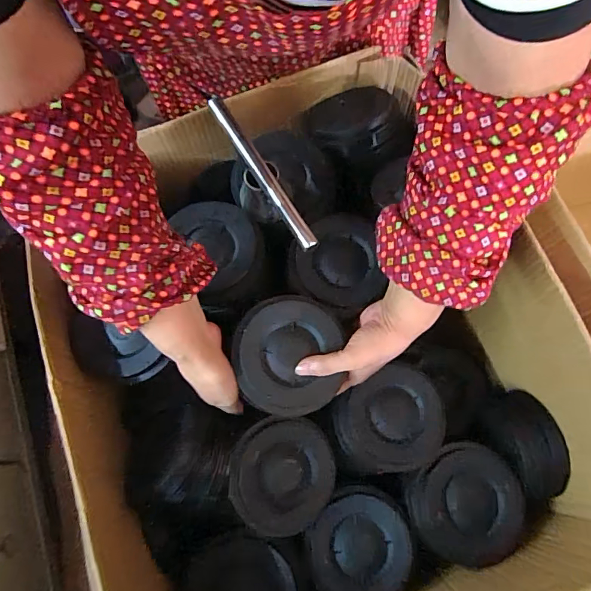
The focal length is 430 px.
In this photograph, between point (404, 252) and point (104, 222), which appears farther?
point (404, 252)

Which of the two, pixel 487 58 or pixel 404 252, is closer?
pixel 487 58

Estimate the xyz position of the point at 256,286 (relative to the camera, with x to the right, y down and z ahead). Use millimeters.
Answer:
(-43, -10, 481)

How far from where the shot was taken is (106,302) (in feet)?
1.107

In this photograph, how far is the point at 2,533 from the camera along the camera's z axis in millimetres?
418

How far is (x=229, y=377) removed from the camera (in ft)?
1.401

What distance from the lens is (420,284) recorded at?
37.7cm

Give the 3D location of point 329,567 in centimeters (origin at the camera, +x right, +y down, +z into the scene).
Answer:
(3.7, 29.7, 46.7)

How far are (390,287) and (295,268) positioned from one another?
112mm

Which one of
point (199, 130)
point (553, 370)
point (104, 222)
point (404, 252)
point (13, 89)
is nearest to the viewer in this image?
point (13, 89)

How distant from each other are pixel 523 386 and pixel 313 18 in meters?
0.463

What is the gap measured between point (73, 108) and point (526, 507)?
1.874ft

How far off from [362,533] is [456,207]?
367 mm

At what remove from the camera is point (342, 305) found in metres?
0.476

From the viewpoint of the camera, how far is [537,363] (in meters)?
0.480

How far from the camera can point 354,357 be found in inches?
16.74

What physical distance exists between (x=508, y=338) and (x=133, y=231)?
0.447 m

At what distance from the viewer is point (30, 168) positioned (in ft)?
0.903

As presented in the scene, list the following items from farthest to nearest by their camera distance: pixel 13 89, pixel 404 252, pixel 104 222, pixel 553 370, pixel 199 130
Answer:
pixel 199 130 > pixel 553 370 > pixel 404 252 > pixel 104 222 > pixel 13 89

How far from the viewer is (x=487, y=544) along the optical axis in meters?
0.458

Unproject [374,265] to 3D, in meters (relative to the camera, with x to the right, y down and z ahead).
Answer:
(0.091, -0.034, 0.490)

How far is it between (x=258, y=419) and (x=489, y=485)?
0.880ft

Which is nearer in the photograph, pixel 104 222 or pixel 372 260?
pixel 104 222
